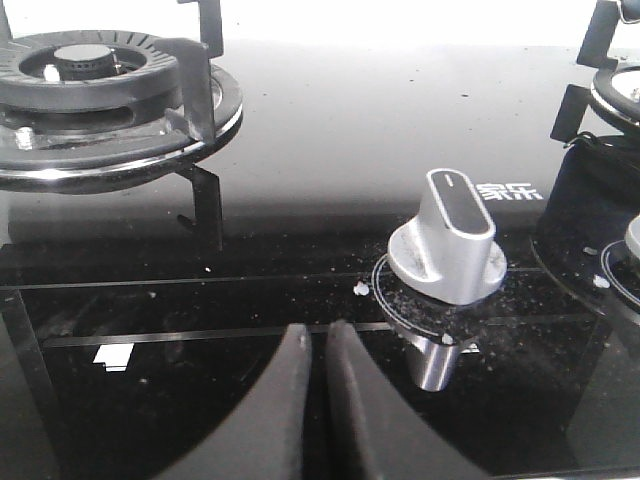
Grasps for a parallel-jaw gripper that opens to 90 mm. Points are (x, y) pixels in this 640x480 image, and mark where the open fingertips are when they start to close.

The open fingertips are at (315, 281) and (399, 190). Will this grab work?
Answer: No

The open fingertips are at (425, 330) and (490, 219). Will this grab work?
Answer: Yes

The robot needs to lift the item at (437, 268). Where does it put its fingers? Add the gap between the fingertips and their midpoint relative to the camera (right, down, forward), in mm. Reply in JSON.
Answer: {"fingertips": [[352, 245], [545, 278]], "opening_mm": 72, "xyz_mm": [48, 16, 190]}

